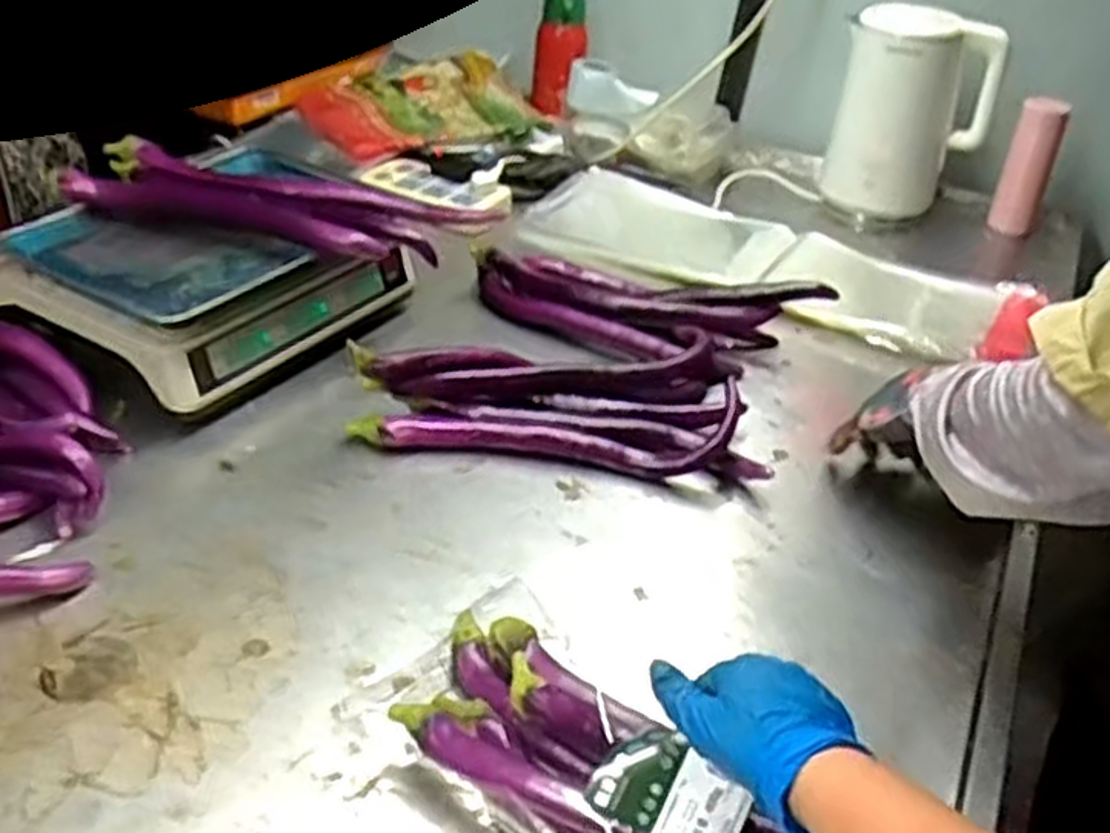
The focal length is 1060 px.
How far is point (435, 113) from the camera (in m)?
1.529
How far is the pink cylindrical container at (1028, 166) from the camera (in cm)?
137.0
